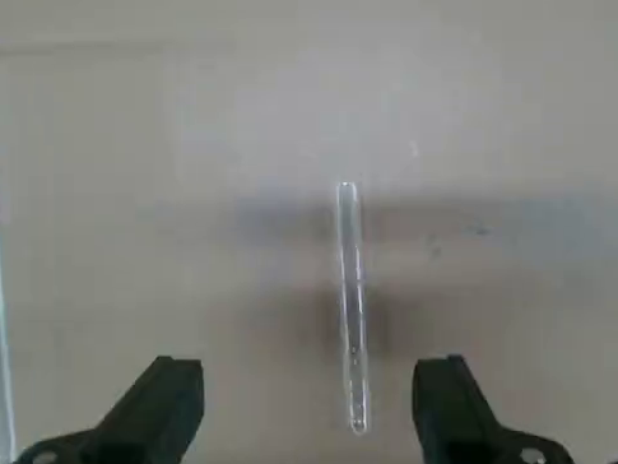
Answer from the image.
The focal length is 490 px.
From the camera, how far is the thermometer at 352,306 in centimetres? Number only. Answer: 35.2
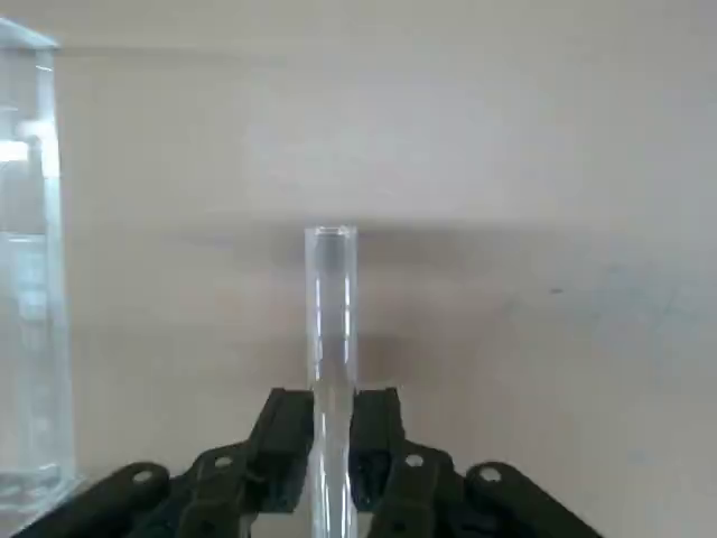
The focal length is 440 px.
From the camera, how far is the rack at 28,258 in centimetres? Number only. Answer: 29.5
